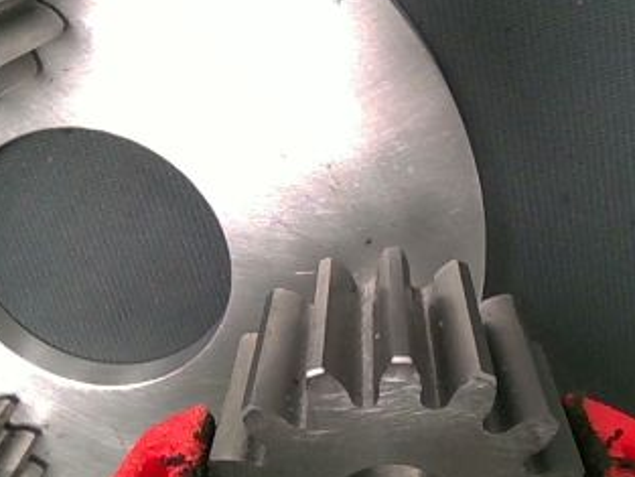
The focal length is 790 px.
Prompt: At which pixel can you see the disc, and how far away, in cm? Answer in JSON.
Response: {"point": [270, 84], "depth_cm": 10.9}

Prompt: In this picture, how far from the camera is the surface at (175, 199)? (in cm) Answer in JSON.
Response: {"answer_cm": 12.3}

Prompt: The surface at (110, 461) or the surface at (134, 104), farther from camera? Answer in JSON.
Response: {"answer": "surface at (110, 461)"}

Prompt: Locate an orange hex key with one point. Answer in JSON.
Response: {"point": null}

